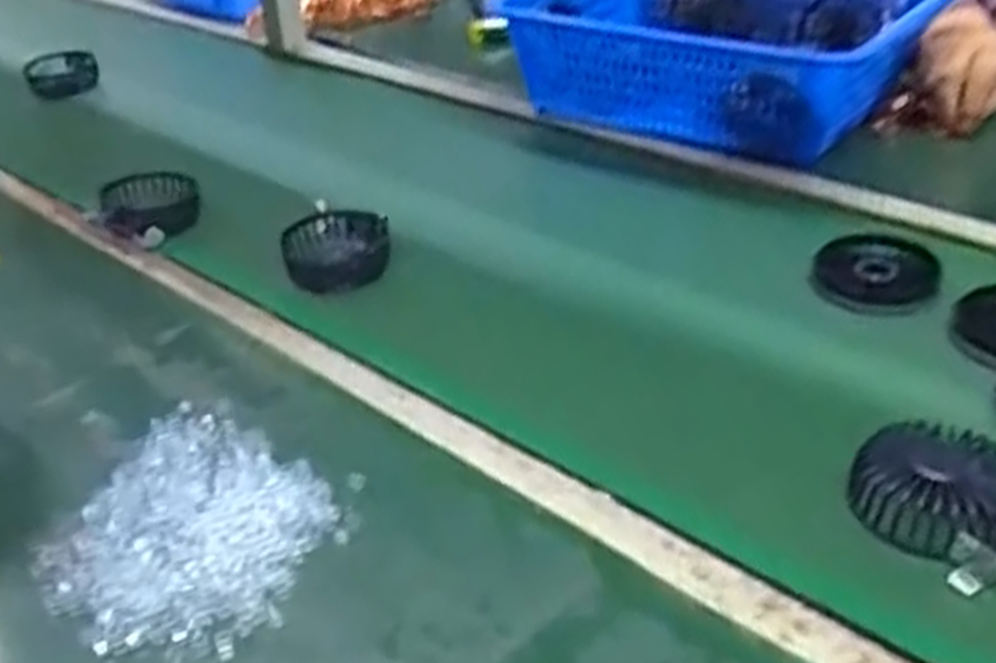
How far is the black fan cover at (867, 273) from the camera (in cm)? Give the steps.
Opposite edges: (810, 270), (940, 276)
Real size ~ 9.8 cm
Size in pixels = sqrt((940 - 810)**2 + (276 - 270)**2) = 130 px
Focal length ~ 1050 px
Depth = focal length * real size / size in pixels = 1050 * 9.8 / 130 = 79.2 cm
